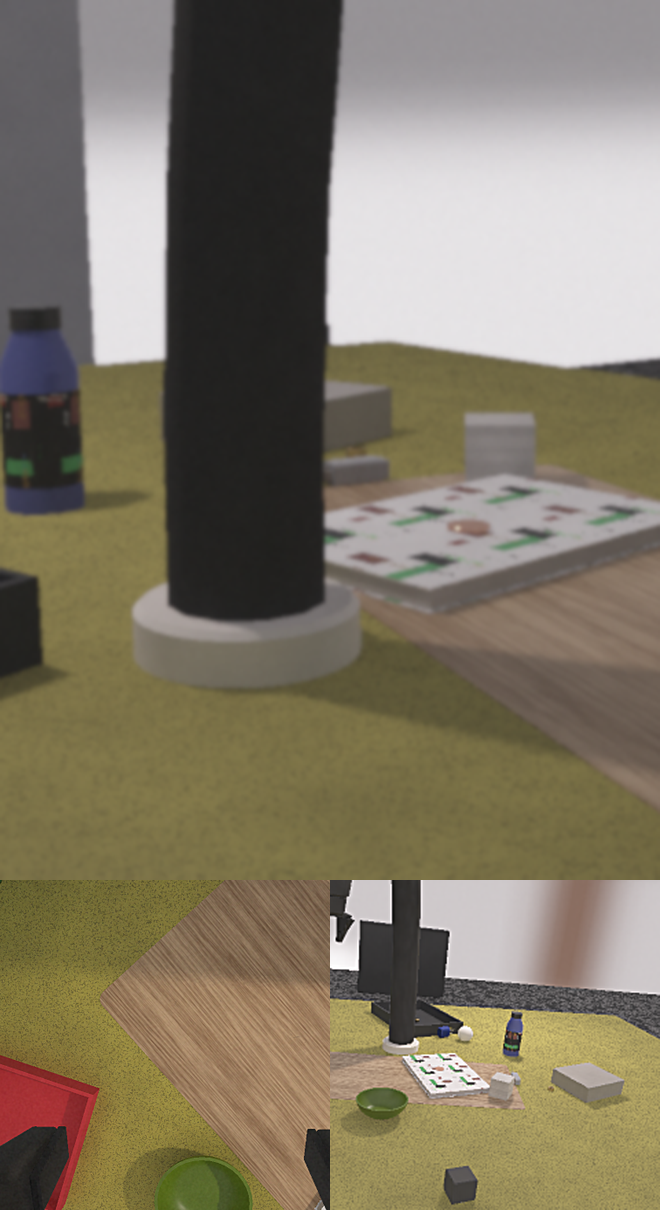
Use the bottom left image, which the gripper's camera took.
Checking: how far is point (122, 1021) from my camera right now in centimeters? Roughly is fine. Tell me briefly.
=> From the lens, point (122, 1021) is about 39 centimeters away.
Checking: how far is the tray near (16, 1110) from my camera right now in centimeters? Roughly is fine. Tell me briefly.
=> From the lens, the tray near (16, 1110) is about 41 centimeters away.
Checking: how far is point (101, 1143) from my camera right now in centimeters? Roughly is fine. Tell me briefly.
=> From the lens, point (101, 1143) is about 41 centimeters away.
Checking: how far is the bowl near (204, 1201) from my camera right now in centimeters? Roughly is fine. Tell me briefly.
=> From the lens, the bowl near (204, 1201) is about 41 centimeters away.
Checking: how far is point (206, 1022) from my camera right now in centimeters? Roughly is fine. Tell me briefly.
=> From the lens, point (206, 1022) is about 38 centimeters away.
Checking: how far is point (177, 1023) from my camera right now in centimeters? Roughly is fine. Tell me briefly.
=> From the lens, point (177, 1023) is about 38 centimeters away.
